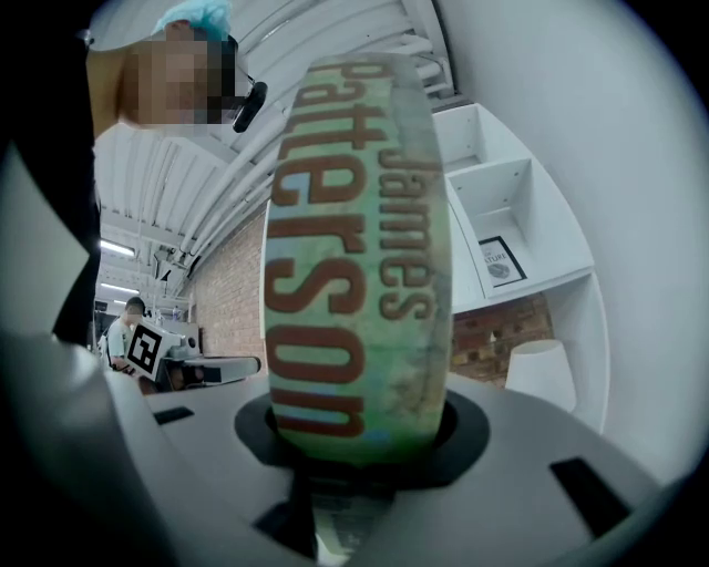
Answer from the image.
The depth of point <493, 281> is 44 cm.
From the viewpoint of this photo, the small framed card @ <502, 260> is 45 cm away.
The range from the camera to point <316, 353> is 5 cm.
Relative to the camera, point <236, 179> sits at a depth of 116 cm.
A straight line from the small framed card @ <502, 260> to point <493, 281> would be 9 cm long.
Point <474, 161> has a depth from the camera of 55 cm.
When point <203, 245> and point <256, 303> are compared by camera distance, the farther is point <203, 245>.
